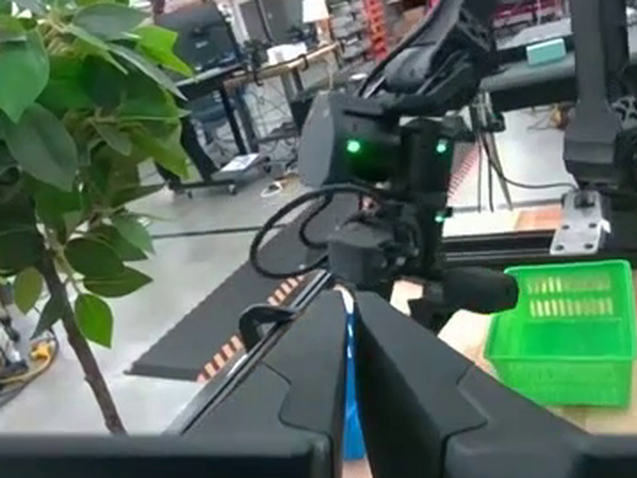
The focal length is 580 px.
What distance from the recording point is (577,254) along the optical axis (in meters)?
0.657

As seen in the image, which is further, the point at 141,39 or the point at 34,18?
the point at 141,39

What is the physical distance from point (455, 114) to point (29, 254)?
34.5cm

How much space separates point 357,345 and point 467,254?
693 mm

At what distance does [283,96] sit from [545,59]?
4.475m

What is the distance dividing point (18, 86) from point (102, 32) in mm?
64

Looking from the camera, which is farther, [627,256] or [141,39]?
[627,256]

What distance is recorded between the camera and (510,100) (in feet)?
3.552

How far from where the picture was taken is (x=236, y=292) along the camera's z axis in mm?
3056

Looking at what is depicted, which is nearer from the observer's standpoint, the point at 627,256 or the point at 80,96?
the point at 80,96

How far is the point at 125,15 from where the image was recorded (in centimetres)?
27.4

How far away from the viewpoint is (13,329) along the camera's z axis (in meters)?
3.384

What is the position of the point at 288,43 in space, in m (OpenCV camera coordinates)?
(-0.283, -1.798, 5.213)

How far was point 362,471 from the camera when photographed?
0.486 meters

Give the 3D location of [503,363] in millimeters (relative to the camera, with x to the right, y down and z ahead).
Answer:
(152, 103, 487)

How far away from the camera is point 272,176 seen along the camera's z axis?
5020mm

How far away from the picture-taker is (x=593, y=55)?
0.556m

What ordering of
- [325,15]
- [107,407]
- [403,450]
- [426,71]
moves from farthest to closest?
[325,15], [426,71], [107,407], [403,450]

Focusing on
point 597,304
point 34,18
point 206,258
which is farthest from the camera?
point 206,258

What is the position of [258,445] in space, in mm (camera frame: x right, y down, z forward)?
(-4, 13, 35)

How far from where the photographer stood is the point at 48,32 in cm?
24.4

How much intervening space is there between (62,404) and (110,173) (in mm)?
2599

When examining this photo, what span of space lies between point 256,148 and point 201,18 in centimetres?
125.8
